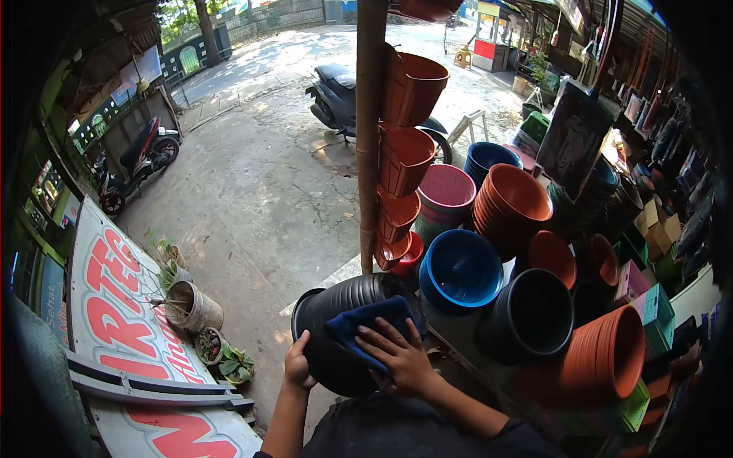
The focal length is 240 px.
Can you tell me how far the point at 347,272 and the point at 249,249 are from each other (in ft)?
2.735

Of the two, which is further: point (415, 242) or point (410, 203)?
point (415, 242)

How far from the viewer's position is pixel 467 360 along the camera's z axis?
2.794ft

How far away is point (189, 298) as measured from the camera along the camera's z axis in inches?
49.11

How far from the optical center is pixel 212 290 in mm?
1509

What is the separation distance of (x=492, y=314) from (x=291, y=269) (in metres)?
1.373

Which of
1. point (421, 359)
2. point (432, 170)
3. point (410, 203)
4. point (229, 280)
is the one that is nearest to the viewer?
point (421, 359)

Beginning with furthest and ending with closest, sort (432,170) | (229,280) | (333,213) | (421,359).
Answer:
1. (333,213)
2. (229,280)
3. (432,170)
4. (421,359)

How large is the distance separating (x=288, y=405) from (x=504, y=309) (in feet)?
2.051

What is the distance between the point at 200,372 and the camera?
0.947 m

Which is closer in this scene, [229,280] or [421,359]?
[421,359]

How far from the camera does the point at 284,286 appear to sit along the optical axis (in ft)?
5.107

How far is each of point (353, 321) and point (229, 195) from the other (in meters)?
2.236

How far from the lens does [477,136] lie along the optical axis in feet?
8.497

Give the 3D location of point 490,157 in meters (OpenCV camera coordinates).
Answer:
(0.634, -0.389, 1.064)

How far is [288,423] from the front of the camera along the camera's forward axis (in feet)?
1.081

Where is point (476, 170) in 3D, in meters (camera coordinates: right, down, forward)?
(0.518, -0.293, 1.010)

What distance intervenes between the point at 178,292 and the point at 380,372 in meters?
1.605

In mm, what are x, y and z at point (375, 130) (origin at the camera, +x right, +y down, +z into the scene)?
(13, -199, 433)

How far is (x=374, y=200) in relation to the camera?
612 mm

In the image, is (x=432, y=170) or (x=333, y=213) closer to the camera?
(x=432, y=170)

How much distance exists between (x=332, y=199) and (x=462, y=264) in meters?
1.401

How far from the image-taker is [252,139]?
8.557 ft
